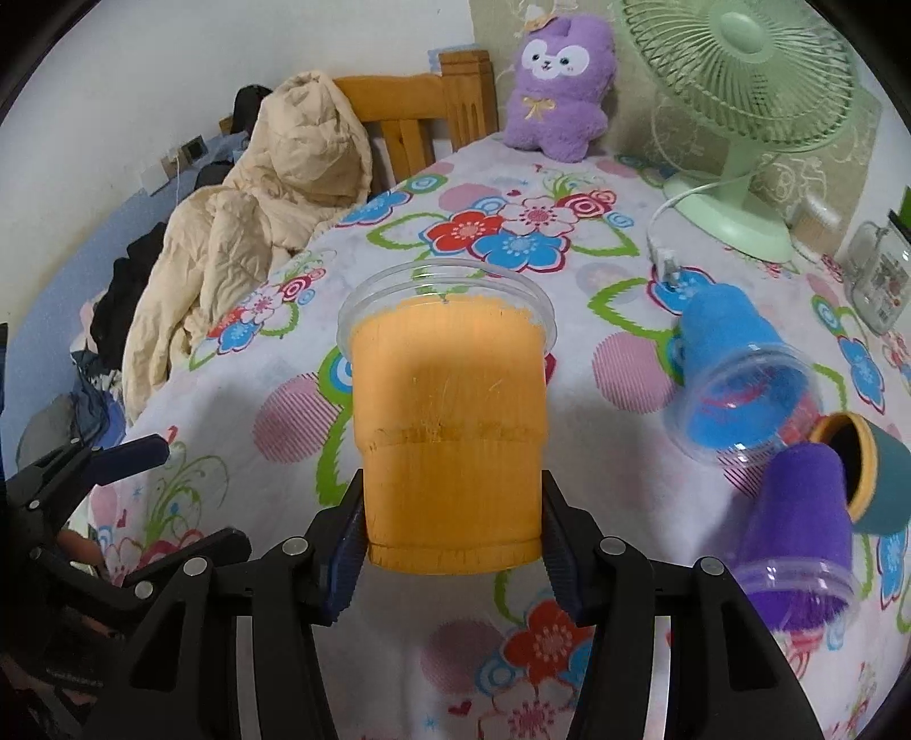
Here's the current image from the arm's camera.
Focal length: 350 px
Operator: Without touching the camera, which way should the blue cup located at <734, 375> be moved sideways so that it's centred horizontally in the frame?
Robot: Left.
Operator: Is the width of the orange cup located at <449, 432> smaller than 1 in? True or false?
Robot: False.
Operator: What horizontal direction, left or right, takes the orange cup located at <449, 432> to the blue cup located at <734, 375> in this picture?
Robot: Right.
